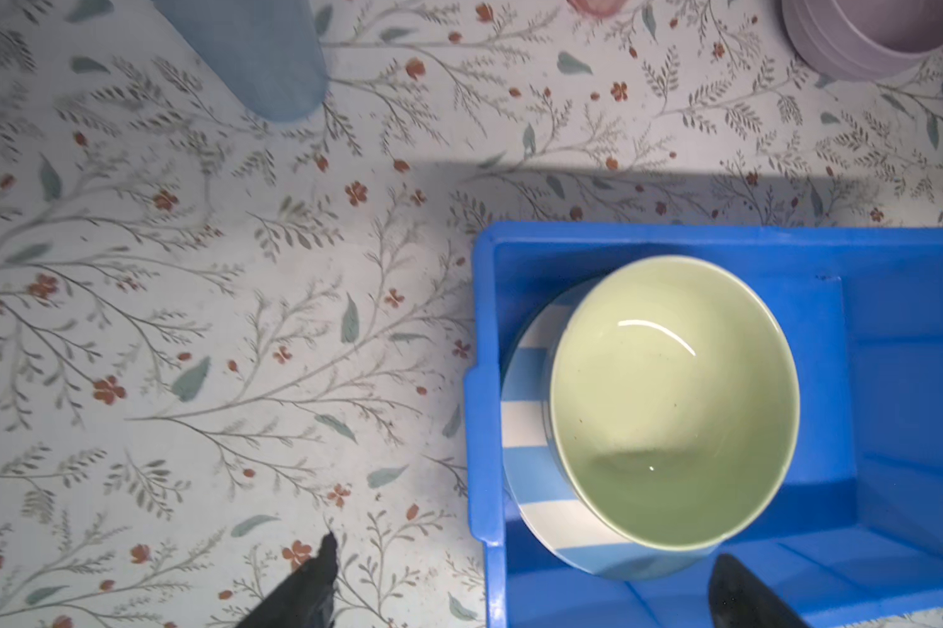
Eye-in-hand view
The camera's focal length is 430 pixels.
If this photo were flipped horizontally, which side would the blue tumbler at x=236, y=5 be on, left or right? Right.
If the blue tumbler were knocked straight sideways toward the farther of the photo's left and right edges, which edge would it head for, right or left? Right.
